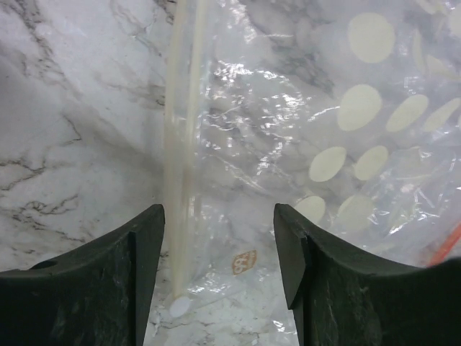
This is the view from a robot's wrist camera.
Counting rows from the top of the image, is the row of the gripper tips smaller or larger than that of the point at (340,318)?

smaller

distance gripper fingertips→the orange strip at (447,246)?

roughly 0.367 m

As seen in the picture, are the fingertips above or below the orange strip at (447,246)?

above

